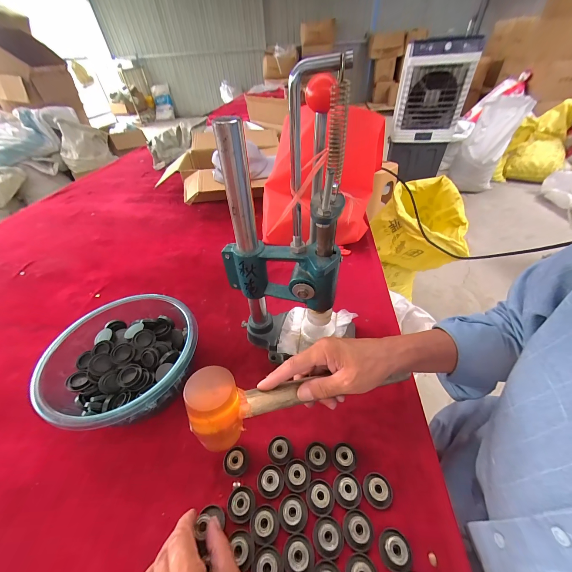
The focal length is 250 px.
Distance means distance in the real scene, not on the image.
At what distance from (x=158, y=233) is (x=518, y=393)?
2.899 ft

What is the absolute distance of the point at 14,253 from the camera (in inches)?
28.48

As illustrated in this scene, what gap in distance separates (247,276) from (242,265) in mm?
19

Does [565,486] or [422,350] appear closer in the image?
[565,486]

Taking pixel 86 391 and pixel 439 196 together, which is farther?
pixel 439 196

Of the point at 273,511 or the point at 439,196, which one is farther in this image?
the point at 439,196

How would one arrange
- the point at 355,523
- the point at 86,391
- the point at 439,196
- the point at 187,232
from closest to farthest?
1. the point at 355,523
2. the point at 86,391
3. the point at 187,232
4. the point at 439,196

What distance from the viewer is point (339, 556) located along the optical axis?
263 mm

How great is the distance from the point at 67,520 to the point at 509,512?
48.4cm

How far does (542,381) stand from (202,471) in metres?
0.401

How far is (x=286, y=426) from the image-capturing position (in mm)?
355

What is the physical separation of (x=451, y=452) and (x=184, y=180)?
3.365ft

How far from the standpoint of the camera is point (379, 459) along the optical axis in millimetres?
326

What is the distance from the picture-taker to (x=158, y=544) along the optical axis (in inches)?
10.81

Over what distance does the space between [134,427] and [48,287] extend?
478mm

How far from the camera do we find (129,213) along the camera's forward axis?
889 mm

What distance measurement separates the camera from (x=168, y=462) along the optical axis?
0.334 metres

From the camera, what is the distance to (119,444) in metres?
0.345

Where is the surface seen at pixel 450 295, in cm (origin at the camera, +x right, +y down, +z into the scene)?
(103.9, 6.2, 155.4)

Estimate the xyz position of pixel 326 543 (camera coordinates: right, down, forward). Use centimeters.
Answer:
(4.3, 27.6, 26.4)

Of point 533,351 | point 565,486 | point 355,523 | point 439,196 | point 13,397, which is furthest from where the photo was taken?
point 439,196

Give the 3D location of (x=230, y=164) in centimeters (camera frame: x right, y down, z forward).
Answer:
(-5.8, -12.6, 25.5)

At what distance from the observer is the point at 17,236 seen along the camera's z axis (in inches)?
31.18
